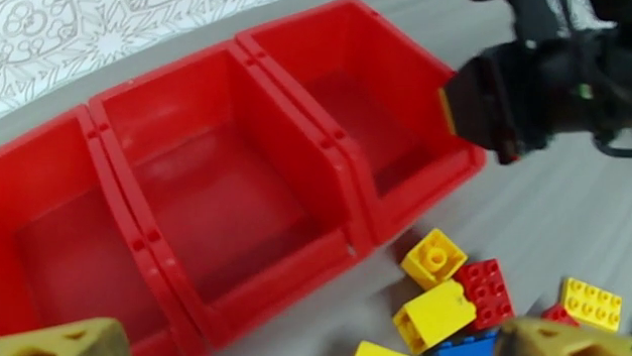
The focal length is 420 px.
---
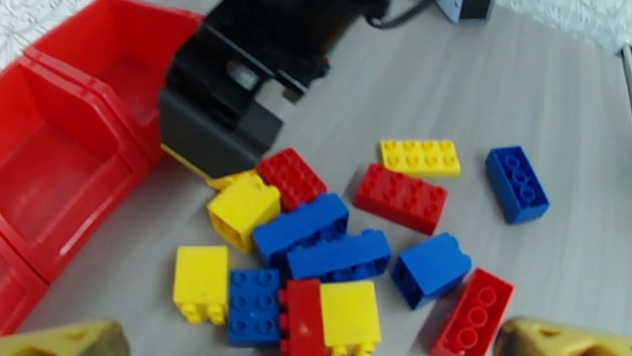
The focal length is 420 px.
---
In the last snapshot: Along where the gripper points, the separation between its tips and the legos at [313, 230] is 153 mm.
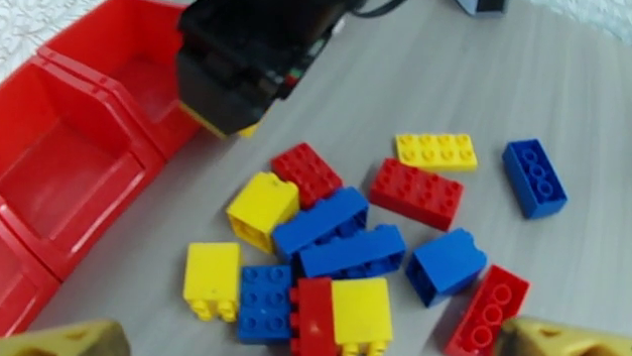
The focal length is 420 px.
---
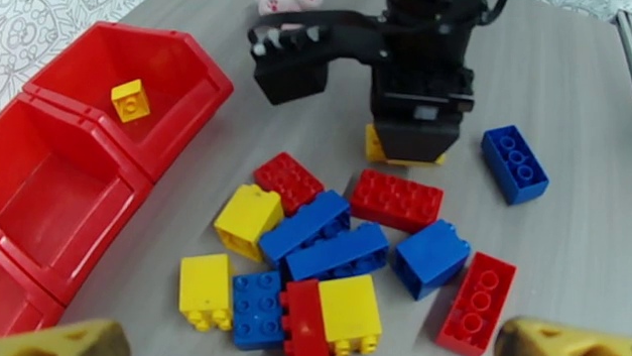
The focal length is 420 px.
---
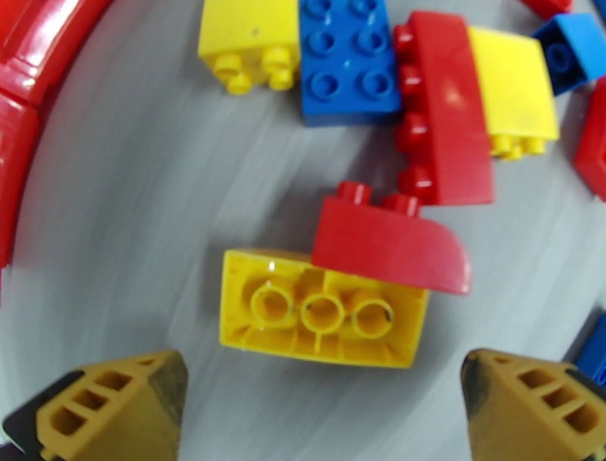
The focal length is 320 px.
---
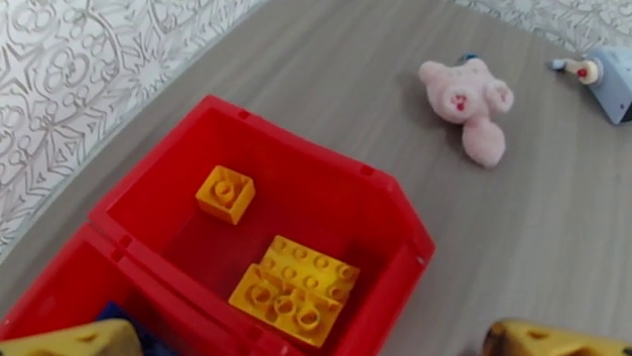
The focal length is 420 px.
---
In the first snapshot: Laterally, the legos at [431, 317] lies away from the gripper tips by 77 mm to the right.
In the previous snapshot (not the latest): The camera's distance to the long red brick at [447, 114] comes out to 82 mm.
